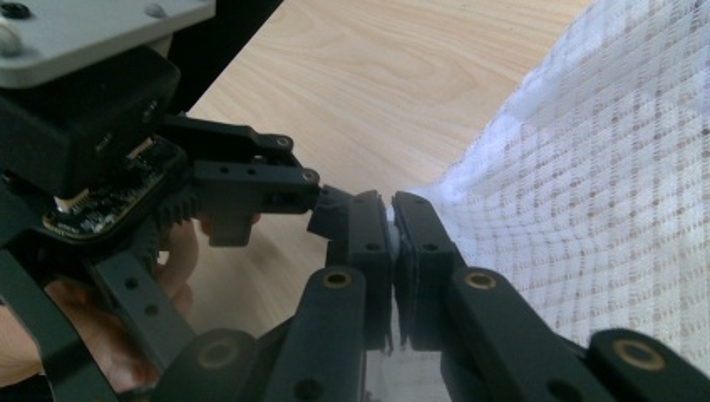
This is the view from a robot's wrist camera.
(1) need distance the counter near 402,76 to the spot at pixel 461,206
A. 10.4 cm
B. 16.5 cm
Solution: A
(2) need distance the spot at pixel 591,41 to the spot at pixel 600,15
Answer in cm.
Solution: 1.1 cm
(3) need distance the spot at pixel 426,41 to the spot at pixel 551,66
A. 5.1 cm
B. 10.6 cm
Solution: B
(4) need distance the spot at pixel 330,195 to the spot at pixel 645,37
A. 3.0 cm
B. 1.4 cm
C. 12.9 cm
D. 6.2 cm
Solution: C
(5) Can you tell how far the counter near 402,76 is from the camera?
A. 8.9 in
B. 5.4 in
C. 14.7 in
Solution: A
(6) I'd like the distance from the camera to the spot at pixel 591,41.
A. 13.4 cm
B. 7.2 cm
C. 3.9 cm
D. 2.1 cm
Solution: A
